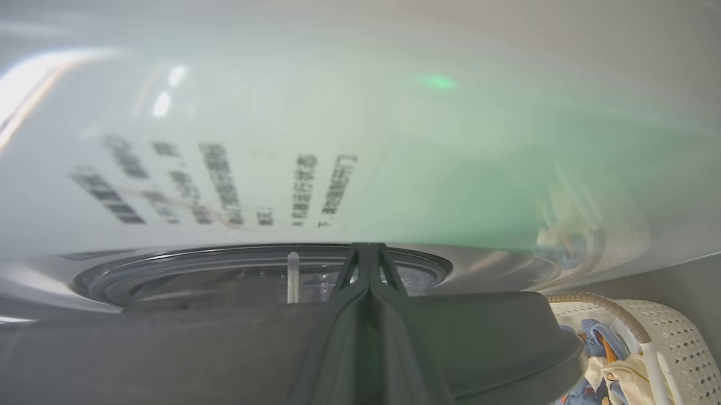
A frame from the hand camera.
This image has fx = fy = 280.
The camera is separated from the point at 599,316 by three hundred seventy-one millimetres.
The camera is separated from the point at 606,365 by three hundred fifty-four millimetres.
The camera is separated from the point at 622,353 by three hundred forty-two millimetres.
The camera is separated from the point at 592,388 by three hundred fifty-eight millimetres.
